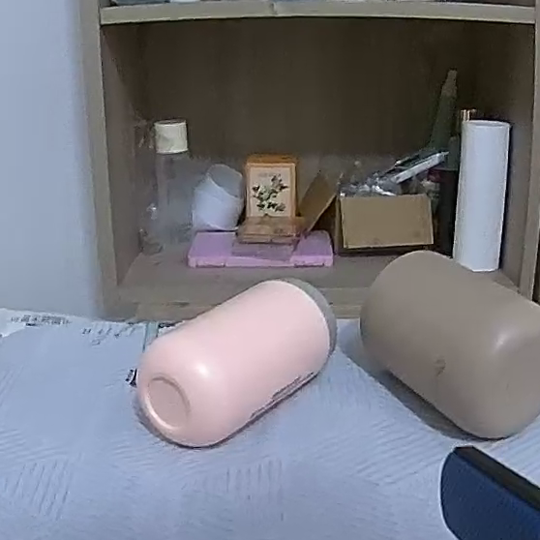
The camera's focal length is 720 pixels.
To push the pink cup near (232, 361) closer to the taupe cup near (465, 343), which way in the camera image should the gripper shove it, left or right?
right

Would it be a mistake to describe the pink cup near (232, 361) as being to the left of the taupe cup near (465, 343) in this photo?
no

